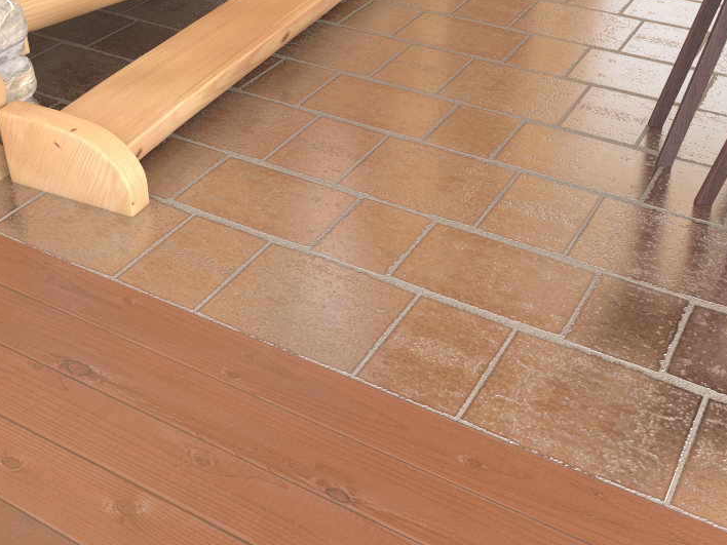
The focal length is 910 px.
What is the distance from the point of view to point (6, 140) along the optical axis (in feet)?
9.82

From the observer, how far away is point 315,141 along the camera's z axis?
341 cm

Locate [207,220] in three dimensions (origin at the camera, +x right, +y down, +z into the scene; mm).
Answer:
(-509, -171, 2962)

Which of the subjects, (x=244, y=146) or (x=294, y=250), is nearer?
(x=294, y=250)

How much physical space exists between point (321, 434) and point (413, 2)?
9.61 feet

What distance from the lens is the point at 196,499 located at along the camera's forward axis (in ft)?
6.71

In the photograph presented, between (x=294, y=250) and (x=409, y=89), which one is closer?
(x=294, y=250)

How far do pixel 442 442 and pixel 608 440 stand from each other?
1.34ft

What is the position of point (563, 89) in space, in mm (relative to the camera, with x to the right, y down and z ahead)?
(817, -749, 3831)

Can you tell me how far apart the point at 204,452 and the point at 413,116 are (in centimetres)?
186

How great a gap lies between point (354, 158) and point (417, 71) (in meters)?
0.80

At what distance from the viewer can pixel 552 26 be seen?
14.4 feet

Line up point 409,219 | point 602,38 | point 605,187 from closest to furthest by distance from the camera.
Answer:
point 409,219, point 605,187, point 602,38

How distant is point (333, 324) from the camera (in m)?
2.56

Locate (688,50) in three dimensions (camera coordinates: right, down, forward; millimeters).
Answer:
(1163, -794, 3381)

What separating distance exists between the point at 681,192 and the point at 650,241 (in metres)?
0.35

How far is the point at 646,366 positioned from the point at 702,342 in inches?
8.3

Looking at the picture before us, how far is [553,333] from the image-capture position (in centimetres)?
258

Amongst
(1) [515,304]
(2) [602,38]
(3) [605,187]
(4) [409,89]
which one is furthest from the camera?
(2) [602,38]

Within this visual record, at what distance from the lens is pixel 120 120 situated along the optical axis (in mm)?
3072

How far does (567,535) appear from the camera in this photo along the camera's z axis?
2023mm

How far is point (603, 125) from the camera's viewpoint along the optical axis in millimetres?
3588

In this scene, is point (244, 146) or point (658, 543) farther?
point (244, 146)
